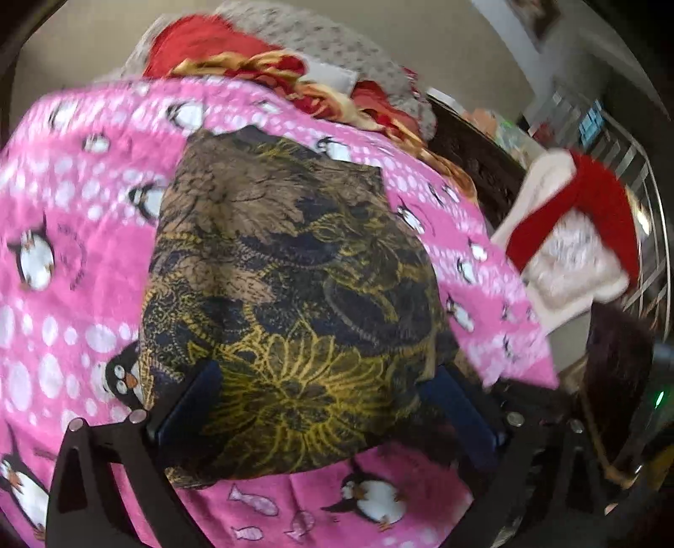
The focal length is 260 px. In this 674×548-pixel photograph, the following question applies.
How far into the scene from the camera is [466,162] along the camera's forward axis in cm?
109.7

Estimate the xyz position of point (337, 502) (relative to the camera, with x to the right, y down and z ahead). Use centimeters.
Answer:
(0.6, 11.5, 10.4)

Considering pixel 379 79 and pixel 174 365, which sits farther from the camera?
pixel 379 79

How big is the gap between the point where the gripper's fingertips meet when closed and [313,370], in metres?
0.013

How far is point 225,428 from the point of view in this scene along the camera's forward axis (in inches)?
3.51

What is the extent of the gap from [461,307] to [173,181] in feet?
1.001

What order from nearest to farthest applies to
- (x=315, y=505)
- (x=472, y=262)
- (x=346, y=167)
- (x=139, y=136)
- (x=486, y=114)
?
(x=315, y=505)
(x=139, y=136)
(x=346, y=167)
(x=472, y=262)
(x=486, y=114)

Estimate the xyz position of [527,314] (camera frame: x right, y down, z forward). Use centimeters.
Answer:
(44.8, 5.8, 44.2)

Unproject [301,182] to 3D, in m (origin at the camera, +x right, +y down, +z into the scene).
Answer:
(-0.021, -0.091, 0.207)

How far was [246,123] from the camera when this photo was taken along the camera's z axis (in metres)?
0.244

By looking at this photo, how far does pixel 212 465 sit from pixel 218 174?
0.568 ft

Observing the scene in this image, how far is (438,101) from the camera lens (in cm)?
114.1

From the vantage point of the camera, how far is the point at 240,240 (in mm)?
145

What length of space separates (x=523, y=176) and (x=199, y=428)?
53.06 inches

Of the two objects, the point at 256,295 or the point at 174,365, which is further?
the point at 256,295

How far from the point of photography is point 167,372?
88 mm

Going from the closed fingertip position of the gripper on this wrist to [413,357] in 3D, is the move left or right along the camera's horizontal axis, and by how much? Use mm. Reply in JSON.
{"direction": "right", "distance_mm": 55}

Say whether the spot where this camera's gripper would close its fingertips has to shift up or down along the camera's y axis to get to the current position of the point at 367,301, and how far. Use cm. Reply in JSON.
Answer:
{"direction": "up", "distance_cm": 2.6}

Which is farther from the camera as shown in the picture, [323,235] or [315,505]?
[323,235]

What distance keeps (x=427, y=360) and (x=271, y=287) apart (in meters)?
0.109

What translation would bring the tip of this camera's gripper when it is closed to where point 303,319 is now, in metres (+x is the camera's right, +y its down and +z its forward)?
(-0.012, -0.018, 0.004)

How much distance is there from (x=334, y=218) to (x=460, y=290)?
0.197 m

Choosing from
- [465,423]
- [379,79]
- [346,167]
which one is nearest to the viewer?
[465,423]

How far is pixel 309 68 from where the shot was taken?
61.5 centimetres

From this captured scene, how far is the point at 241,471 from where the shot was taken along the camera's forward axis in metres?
0.085

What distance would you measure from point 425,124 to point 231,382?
134.8 centimetres

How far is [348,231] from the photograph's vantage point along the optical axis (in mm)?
188
